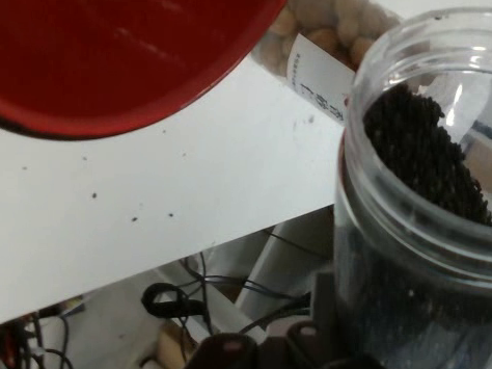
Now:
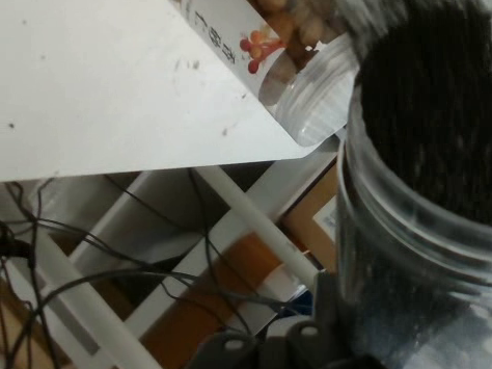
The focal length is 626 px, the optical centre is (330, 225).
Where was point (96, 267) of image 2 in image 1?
[258, 308]
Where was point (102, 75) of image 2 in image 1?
[234, 152]
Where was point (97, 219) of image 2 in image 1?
[252, 264]
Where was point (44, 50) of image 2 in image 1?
[185, 146]
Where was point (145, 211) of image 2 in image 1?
[292, 248]
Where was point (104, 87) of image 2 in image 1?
[238, 162]
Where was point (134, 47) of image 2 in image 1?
[256, 121]
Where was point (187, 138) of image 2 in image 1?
[315, 184]
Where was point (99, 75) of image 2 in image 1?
[232, 153]
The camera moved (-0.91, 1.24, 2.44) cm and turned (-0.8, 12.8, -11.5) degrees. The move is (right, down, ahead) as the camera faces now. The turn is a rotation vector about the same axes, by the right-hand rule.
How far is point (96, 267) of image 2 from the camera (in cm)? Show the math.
Same point in image 1: (258, 308)
Lens distortion: small
With the camera's turn undone = (258, 308) rotated by (0.8, -12.8, 11.5) degrees = (96, 272)
Disparity in y = 272 - 267 = 5 px, too small to triangulate
Depth by eye: about 149.2 cm
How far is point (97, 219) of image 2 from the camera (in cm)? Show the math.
Same point in image 1: (252, 264)
Lens distortion: small
With the camera's turn undone = (252, 264) rotated by (0.8, -12.8, 11.5) degrees = (99, 225)
Disparity in y = 225 - 219 = 6 px, too small to triangulate
Depth by eye: about 156.0 cm
